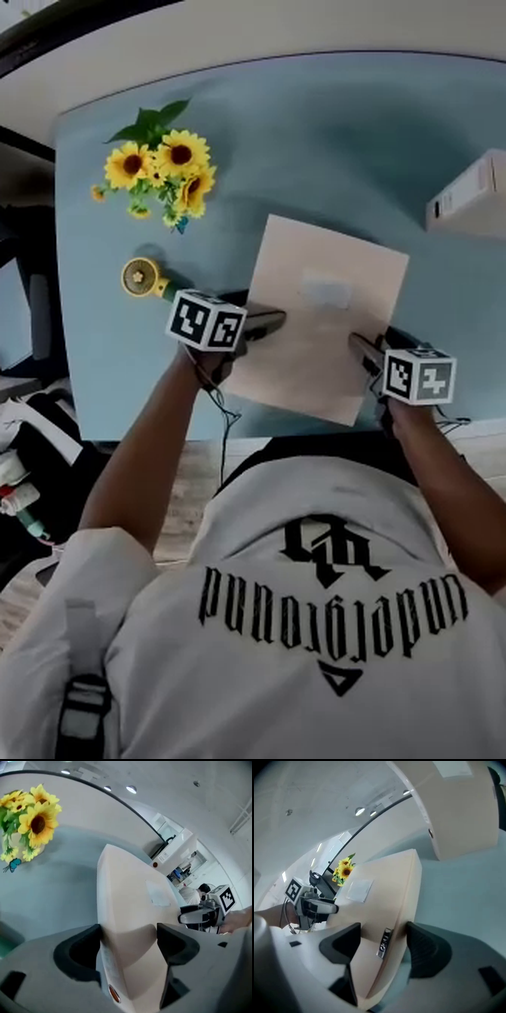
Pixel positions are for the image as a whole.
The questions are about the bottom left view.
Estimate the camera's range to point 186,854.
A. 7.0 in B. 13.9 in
B
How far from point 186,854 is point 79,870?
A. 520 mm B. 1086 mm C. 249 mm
A
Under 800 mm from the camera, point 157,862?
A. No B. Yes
B
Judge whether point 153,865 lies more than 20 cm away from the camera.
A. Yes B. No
A
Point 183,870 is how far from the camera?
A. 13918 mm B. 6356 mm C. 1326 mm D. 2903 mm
D
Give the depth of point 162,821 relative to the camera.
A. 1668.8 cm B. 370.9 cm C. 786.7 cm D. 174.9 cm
B
